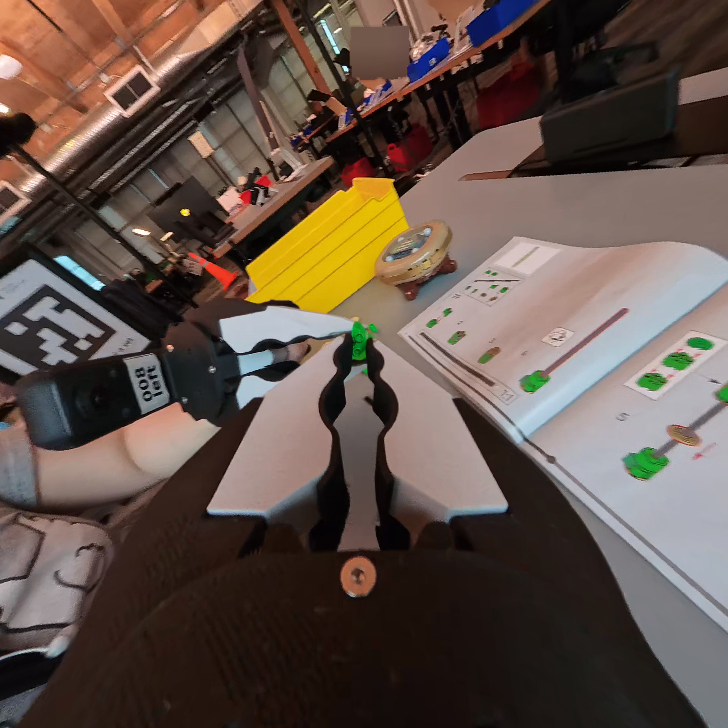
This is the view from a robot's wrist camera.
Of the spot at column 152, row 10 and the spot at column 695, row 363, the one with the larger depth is the spot at column 152, row 10.
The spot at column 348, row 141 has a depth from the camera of 13.9 feet.
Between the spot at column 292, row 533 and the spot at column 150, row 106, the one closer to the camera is the spot at column 292, row 533.
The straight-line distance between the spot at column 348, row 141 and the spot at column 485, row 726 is 17.2 feet.
